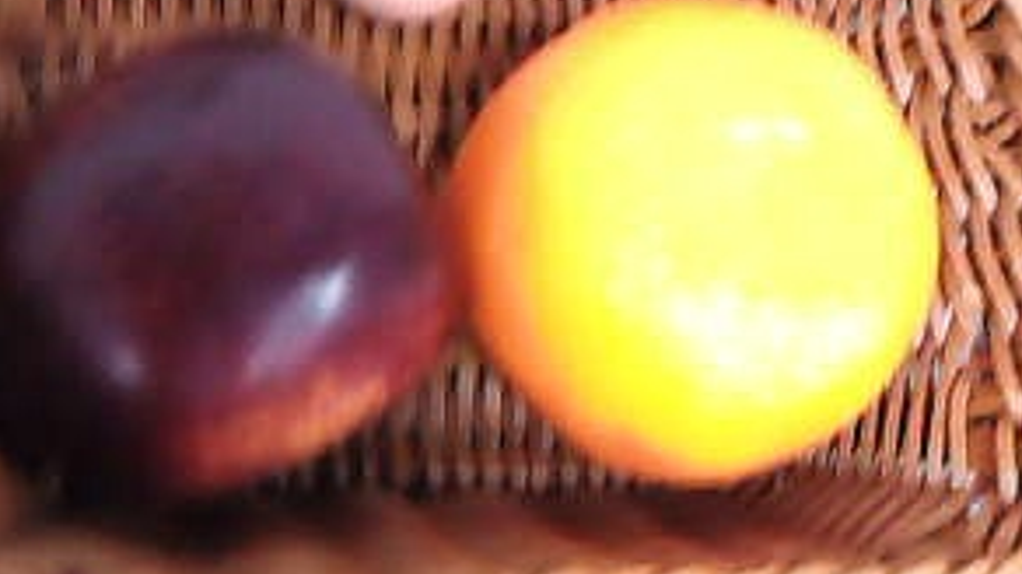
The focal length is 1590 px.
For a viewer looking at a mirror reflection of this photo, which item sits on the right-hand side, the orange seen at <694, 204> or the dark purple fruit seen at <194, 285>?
The dark purple fruit
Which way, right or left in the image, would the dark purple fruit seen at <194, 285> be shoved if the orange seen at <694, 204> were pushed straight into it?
Left
